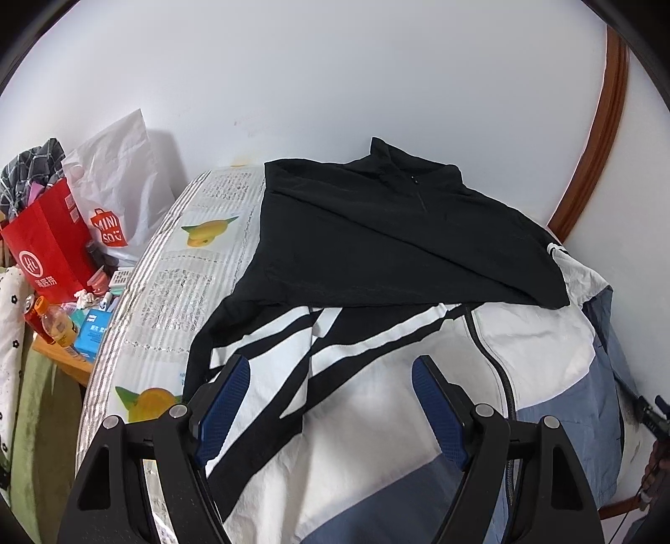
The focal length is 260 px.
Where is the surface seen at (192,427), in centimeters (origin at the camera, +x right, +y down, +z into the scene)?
(-4.2, 4.2, 6.2)

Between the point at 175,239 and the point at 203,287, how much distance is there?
4.06 inches

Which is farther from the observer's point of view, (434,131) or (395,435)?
(434,131)

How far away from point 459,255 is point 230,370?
0.346 meters

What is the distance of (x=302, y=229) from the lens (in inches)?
12.30

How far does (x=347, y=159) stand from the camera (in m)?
0.453

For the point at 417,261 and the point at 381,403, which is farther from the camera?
the point at 417,261

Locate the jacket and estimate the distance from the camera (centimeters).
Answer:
(377,397), 17.7 centimeters

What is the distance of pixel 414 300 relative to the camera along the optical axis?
0.870ft

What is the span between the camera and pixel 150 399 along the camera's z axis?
170 millimetres

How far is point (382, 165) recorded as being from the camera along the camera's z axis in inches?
16.56

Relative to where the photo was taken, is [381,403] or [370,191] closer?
[381,403]

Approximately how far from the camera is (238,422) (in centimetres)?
14.9

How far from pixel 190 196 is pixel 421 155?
0.439 metres

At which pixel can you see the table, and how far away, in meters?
(167,285), 0.249 meters

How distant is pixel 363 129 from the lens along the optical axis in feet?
1.338

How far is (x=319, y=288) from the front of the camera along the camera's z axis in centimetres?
25.7

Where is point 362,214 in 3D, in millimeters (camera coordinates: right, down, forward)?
(45, -106, 347)

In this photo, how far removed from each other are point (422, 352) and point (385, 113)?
0.416 meters
